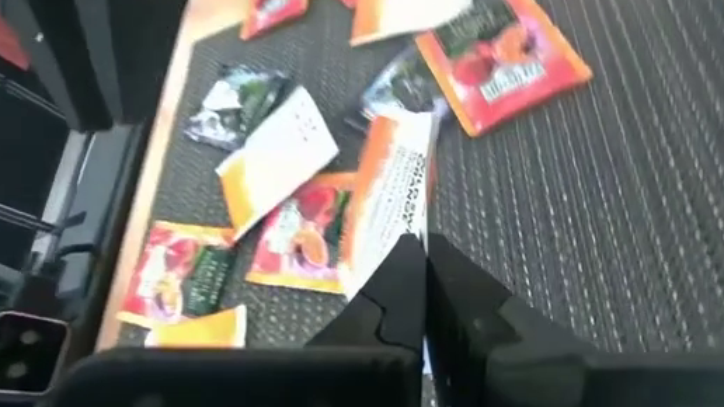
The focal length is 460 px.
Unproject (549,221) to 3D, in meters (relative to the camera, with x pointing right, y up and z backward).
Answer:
(0.078, -0.007, -0.187)

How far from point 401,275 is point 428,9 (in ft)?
0.764

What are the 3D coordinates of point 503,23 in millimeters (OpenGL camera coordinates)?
(77, 98, -242)

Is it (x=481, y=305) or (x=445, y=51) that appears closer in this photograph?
(x=481, y=305)

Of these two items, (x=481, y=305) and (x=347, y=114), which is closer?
(x=481, y=305)

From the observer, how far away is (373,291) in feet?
0.253

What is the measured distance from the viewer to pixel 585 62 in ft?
0.693

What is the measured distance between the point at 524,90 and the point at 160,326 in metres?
0.234

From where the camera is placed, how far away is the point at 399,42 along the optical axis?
277 mm

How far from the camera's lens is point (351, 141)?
260 mm

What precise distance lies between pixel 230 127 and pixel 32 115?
216.9 centimetres

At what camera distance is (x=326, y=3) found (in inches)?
13.13

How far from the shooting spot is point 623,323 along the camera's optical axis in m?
0.157

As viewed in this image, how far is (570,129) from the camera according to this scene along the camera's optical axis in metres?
0.201

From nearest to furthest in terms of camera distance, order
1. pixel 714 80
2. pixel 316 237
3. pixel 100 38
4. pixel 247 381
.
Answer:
pixel 247 381 < pixel 100 38 < pixel 714 80 < pixel 316 237

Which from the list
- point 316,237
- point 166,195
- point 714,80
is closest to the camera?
point 714,80

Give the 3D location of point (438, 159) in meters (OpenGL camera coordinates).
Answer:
(0.038, 0.022, -0.227)

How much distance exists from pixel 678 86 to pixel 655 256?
78 mm

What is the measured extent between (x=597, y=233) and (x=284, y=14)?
0.273m

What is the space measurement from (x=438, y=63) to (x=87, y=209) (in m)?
0.291

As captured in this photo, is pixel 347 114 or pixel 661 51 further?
pixel 347 114

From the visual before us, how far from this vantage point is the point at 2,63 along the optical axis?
193.1 centimetres

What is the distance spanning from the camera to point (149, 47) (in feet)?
0.440
